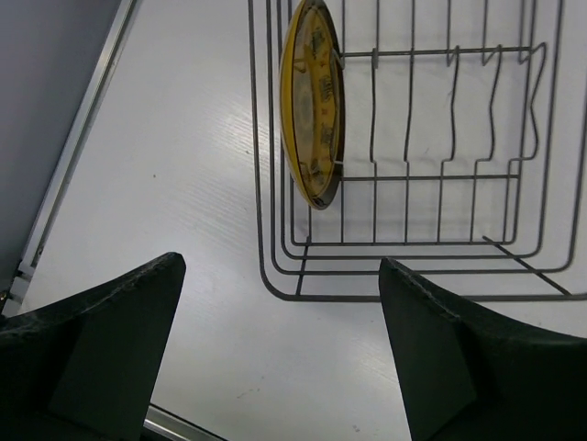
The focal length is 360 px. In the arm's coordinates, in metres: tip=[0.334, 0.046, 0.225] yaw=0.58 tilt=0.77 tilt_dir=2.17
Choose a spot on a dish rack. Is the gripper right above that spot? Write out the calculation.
Dish rack: pixel (461, 186)
Spot straight below the gripper: (292, 216)
Offset right in the image ≈ 0.164 m
Offset up in the image ≈ 0.033 m
Image right, in the arm's axes = (cos(yaw), sin(yaw)) = (cos(0.58), sin(0.58)) = (0.836, 0.548)
Image up, in the arm's axes = (-sin(yaw), cos(yaw)) = (-0.548, 0.836)
Move = offset right · image right + offset up · image up = 0.164 · (0.836, 0.548) + 0.033 · (-0.548, 0.836) = (0.119, 0.117) m
New position = tip + move = (0.334, 0.046) + (0.119, 0.117) = (0.453, 0.163) m
Length of the move = √(0.119² + 0.117²) = 0.167 m
Lined up (within 0.02 m)? 0.167 ≥ 0.02, so no
